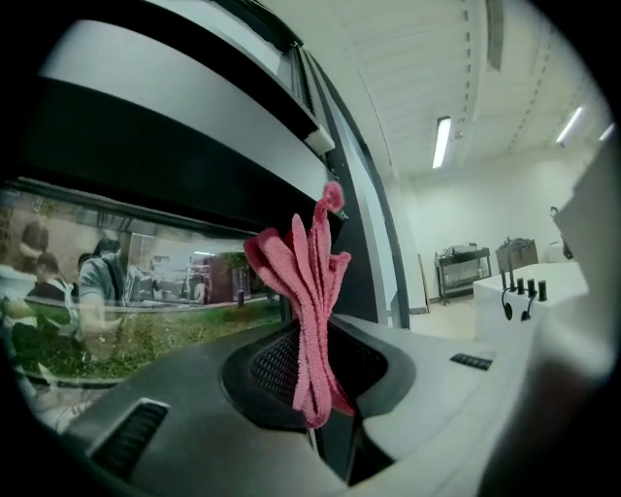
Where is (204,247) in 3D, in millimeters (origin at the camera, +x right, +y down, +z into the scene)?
(-103, 1, 122)

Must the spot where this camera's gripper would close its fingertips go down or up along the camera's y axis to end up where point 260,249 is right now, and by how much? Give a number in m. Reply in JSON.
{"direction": "up", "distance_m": 0.051}

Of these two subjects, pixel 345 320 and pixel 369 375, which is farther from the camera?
pixel 345 320

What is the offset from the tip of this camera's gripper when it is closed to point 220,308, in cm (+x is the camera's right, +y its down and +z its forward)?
(-9.7, 0.7, 1.3)

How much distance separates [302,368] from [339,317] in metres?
0.04

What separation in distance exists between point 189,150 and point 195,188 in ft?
0.10

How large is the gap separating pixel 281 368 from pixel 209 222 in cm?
12.5

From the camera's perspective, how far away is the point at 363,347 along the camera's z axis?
2.41 inches

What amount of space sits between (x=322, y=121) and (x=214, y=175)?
175mm

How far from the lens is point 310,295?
0.09m

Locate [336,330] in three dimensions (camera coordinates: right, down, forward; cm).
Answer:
(1.5, 5.2, 8.2)

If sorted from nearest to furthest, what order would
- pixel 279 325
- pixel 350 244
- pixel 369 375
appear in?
pixel 369 375, pixel 279 325, pixel 350 244

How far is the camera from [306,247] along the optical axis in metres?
0.10

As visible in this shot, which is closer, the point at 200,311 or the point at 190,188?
the point at 190,188

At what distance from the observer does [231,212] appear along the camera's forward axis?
105 millimetres

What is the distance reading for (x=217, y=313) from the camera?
119 millimetres

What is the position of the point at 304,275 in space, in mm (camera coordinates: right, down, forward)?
(-5, 18, 92)

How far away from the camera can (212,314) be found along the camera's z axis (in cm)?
11.5

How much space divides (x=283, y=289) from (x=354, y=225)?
0.319 feet

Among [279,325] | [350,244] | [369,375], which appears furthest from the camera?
[350,244]

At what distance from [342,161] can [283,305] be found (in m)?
0.20

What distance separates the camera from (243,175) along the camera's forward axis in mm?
72

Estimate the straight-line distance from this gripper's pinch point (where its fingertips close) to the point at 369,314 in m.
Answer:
0.05

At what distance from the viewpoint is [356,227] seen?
14.7cm

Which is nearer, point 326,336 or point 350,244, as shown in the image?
point 326,336

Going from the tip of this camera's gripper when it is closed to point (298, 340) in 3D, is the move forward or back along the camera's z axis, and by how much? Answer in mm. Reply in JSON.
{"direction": "back", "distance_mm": 25}

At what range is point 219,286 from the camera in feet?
0.42
